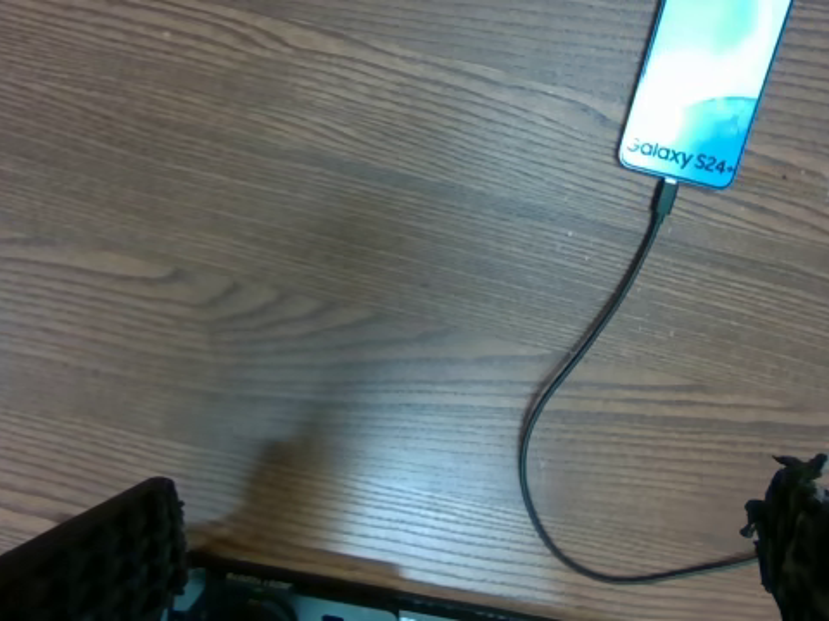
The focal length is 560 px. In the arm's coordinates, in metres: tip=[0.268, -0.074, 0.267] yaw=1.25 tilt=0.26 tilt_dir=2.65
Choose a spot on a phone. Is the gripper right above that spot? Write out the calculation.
Phone: pixel (717, 35)
Spot straight below the gripper: (434, 279)
Gap right in the picture ≈ 0.167 m
Gap up in the picture ≈ 0.150 m
Picture right, in the arm's axes = (cos(yaw), sin(yaw)) = (cos(1.25), sin(1.25)) = (0.315, 0.949)
Picture up, in the arm's axes = (-sin(yaw), cos(yaw)) = (-0.949, 0.315)
Move = gap right × picture right + gap up × picture up = 0.167 × (0.315, 0.949) + 0.150 × (-0.949, 0.315) = (-0.090, 0.206) m
Goal = tip + move = (0.268, -0.074) + (-0.090, 0.206) = (0.178, 0.132) m
Distance to move = √((-0.090)² + 0.206²) = 0.225 m
Lined up (within 0.02 m)? 0.225 ≥ 0.02, so no
